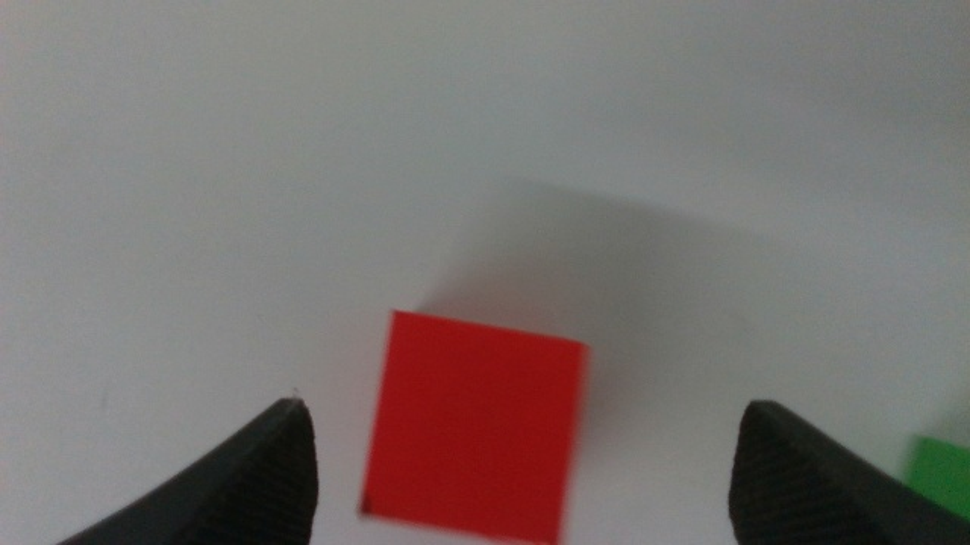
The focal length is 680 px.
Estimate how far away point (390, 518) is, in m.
0.158
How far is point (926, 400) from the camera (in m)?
0.216
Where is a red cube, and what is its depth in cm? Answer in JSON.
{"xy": [473, 441], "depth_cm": 16.0}
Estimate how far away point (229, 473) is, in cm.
8.8
